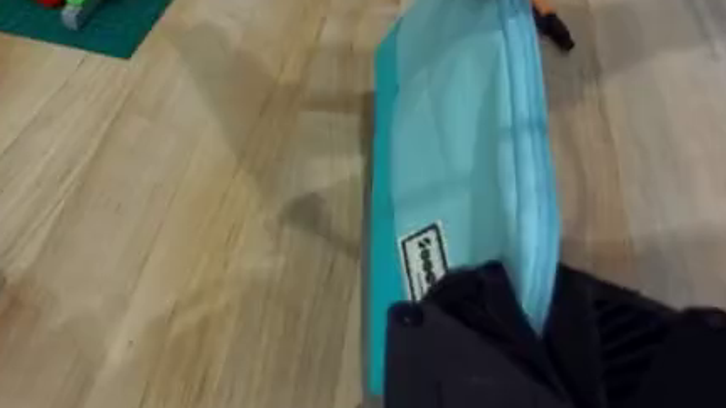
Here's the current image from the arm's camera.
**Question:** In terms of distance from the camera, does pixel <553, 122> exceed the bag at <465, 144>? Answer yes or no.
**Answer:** yes

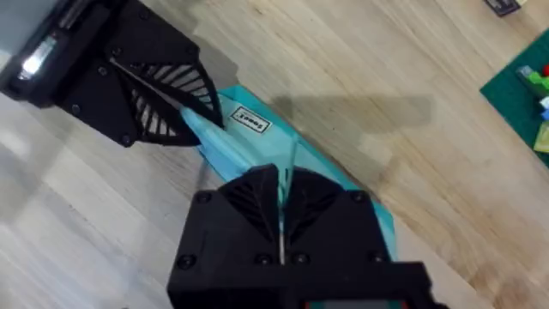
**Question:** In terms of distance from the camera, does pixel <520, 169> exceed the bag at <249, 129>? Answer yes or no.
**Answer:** yes

